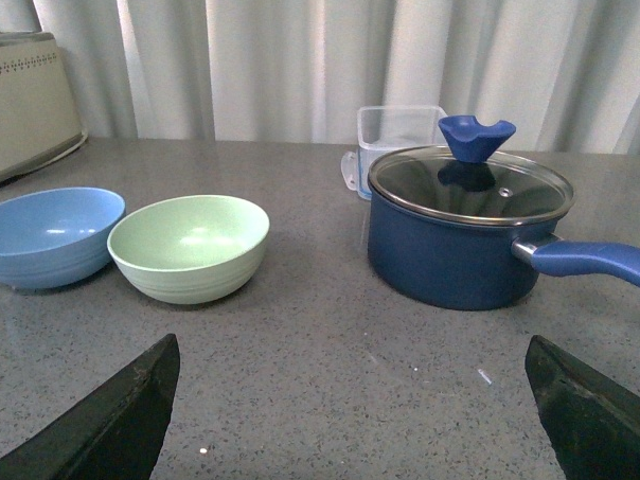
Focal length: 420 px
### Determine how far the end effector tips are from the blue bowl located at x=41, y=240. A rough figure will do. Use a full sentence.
The distance separating the blue bowl located at x=41, y=240 from the fingertips is 44 cm.

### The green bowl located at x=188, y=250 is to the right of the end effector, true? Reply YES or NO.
NO

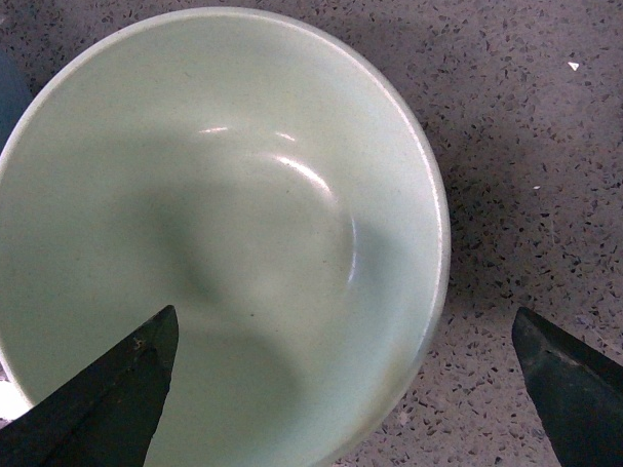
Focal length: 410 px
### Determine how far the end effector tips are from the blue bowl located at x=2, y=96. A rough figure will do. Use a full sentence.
The distance separating the blue bowl located at x=2, y=96 from the fingertips is 13 cm.

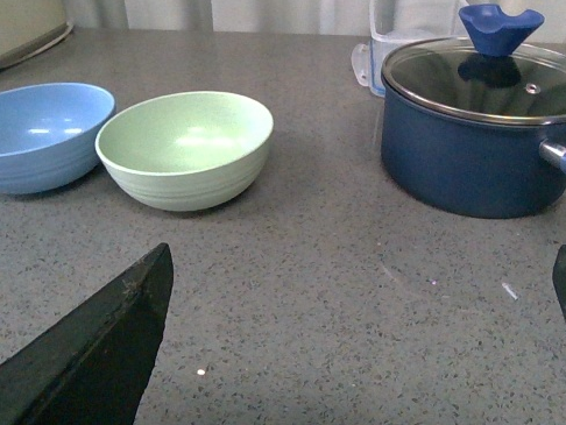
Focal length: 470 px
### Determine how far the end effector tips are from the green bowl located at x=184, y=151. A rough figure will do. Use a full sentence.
The distance separating the green bowl located at x=184, y=151 from the fingertips is 35 cm.

